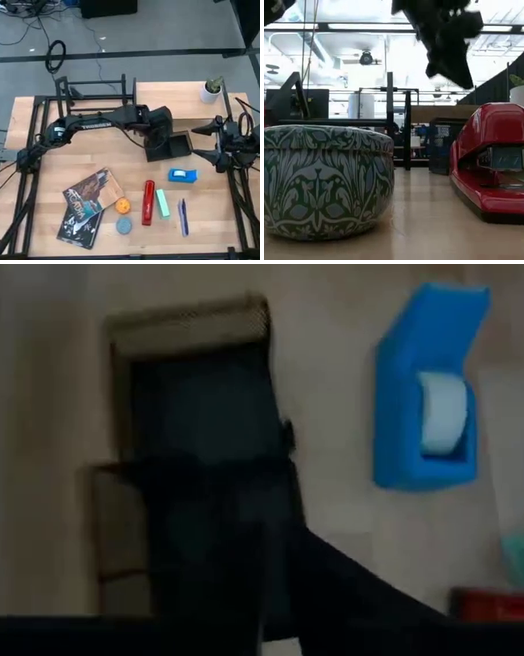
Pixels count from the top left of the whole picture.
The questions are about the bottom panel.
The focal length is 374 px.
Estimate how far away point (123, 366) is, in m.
0.268
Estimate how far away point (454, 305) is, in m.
0.213
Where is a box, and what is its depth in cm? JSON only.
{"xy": [189, 390], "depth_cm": 26.3}
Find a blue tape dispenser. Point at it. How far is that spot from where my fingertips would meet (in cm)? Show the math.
Where the fingertips would meet: pixel (272, 539), depth ≈ 11.0 cm
Blue tape dispenser: pixel (432, 390), depth ≈ 20.6 cm
Forward = object depth − fingertip depth = 20.6 − 11.0 = 9.6 cm
Right of the fingertips ≈ 9.8 cm
Down from the fingertips ≈ -6.6 cm
Distance = √(forward² + right² + down²) = √(9.6² + 9.8² + (-6.6)²) = 15.2 cm
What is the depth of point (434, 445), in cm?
21.2
